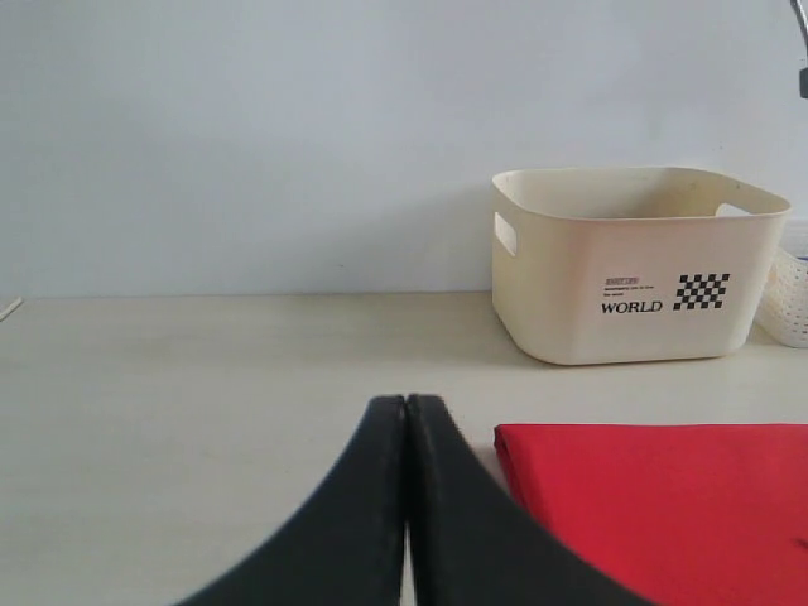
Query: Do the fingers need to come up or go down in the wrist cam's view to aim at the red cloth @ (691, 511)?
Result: Down
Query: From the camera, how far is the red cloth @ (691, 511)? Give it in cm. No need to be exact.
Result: 39 centimeters
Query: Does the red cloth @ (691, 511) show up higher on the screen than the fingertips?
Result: No
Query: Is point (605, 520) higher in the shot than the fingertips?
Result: No
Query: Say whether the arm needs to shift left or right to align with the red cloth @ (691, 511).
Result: Right
